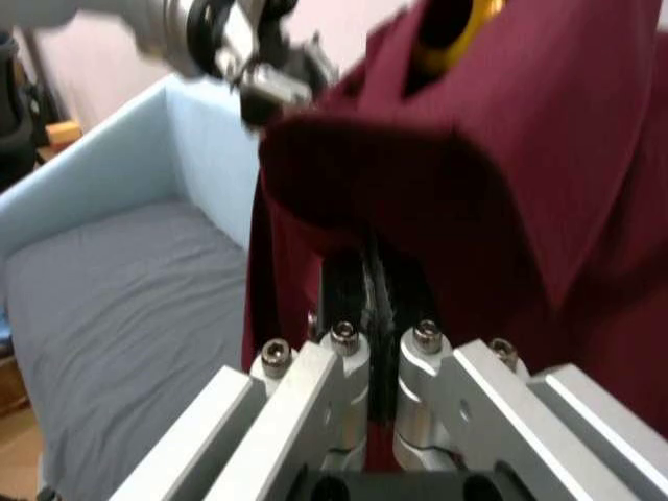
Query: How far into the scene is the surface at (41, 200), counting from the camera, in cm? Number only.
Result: 108.0
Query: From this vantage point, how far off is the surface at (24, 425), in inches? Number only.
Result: 44.0
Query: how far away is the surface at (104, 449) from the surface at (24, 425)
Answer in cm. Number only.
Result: 81.9
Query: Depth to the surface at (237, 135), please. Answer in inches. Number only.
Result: 39.5
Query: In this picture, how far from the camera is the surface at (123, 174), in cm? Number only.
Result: 119.7
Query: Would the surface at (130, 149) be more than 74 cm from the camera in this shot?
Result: Yes.
